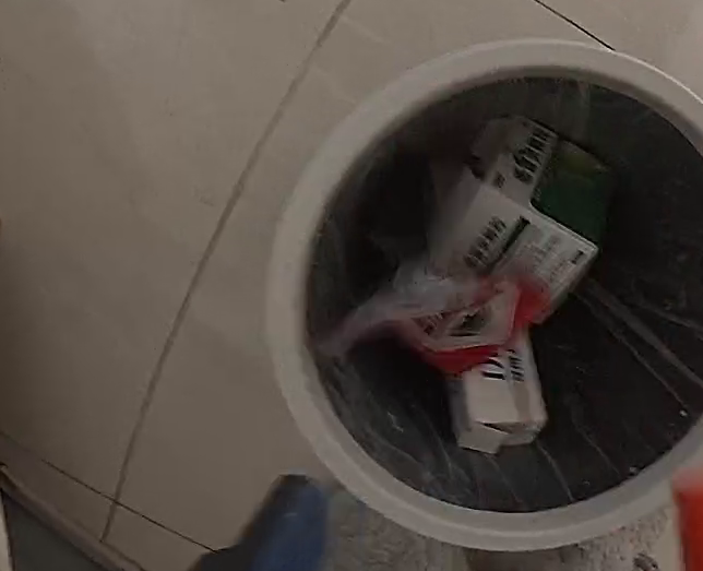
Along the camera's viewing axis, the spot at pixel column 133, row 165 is 56.9 cm out.
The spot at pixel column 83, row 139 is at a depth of 56.6 cm.
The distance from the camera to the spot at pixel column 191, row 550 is 64.7 cm.
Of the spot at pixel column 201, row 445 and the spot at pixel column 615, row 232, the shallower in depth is the spot at pixel column 615, row 232.
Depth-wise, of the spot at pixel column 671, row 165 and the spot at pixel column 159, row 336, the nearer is the spot at pixel column 671, row 165.
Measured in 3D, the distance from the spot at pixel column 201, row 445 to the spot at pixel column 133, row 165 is 26.3 cm.
